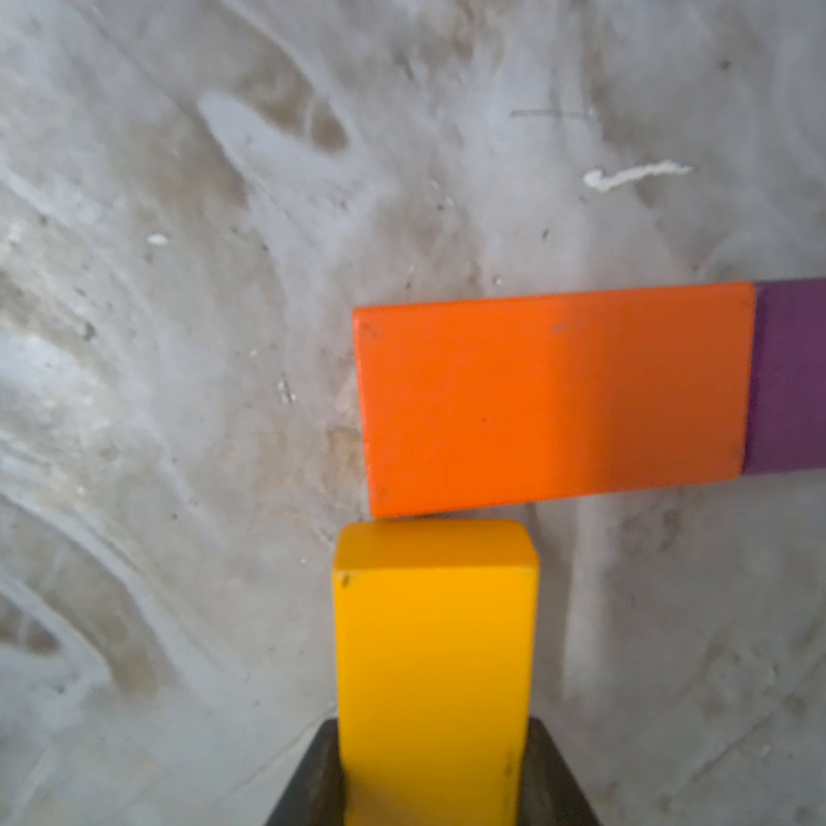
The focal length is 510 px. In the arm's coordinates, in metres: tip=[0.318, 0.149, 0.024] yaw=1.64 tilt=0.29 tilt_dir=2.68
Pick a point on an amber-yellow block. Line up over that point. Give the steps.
Amber-yellow block: at (432, 634)
Spot straight below the gripper: (436, 746)
Error right in the picture: about -0.003 m
Error up in the picture: about 0.029 m
Picture right, in the arm's axes = (cos(yaw), sin(yaw)) = (cos(1.64), sin(1.64)) = (-0.069, 0.998)
Picture up, in the arm's axes = (-sin(yaw), cos(yaw)) = (-0.998, -0.069)
Move = error right * picture right + error up * picture up = -0.003 * (-0.069, 0.998) + 0.029 * (-0.998, -0.069) = (-0.029, -0.005) m
Goal = tip + move = (0.318, 0.149) + (-0.029, -0.005) = (0.289, 0.144) m
Length of the move = sqrt((-0.029)^2 + (-0.005)^2) = 0.029 m
Already lined up (within 0.02 m)? 0.029 >= 0.02, so no
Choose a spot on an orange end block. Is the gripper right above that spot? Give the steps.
Orange end block: at (555, 402)
Spot straight below the gripper: (436, 746)
Error right in the picture: about 0.016 m
Error up in the picture: about 0.060 m
Picture right, in the arm's axes = (cos(yaw), sin(yaw)) = (cos(1.64), sin(1.64)) = (-0.069, 0.998)
Picture up, in the arm's axes = (-sin(yaw), cos(yaw)) = (-0.998, -0.069)
Move = error right * picture right + error up * picture up = 0.016 * (-0.069, 0.998) + 0.060 * (-0.998, -0.069) = (-0.061, 0.012) m
Goal = tip + move = (0.318, 0.149) + (-0.061, 0.012) = (0.257, 0.161) m
Length of the move = sqrt((-0.061)^2 + 0.012^2) = 0.062 m
Lined up (within 0.02 m)? 0.062 >= 0.02, so no
